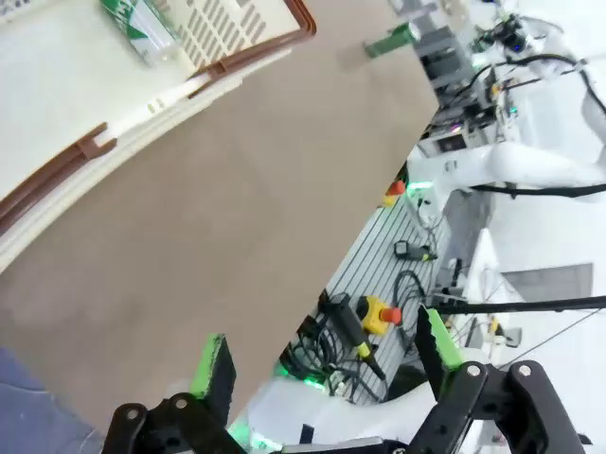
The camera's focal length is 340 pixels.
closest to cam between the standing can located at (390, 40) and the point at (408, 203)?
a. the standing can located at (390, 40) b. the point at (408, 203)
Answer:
a
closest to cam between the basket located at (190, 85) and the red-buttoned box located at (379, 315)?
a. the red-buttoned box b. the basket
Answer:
b
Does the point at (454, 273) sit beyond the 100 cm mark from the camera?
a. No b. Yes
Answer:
b
